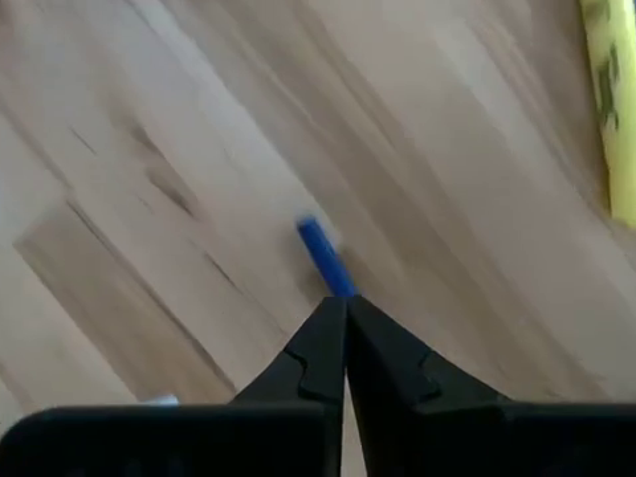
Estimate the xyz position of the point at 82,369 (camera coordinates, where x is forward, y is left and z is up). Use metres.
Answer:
(0.211, 0.118, -0.065)

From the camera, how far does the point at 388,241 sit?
206 millimetres

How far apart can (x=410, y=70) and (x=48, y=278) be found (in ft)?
0.661

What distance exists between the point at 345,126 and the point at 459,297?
9.8 cm

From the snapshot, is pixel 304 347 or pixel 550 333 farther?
pixel 550 333

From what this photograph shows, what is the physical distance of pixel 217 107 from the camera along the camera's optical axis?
0.201 meters

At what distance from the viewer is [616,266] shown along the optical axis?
206 millimetres

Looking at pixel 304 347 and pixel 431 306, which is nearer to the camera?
pixel 304 347

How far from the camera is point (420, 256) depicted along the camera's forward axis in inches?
8.12

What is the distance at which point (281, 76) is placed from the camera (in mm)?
200

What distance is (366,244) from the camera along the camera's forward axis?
0.206 meters

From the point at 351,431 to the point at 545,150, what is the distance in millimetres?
164

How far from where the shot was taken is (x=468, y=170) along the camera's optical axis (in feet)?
0.666

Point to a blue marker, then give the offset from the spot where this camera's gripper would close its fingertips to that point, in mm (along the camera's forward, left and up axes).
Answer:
(325,259), offset (94, 4, 9)

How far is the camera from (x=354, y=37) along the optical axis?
0.199 metres

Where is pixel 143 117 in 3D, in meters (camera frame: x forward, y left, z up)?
(0.202, 0.083, 0.058)

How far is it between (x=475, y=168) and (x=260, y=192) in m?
0.101
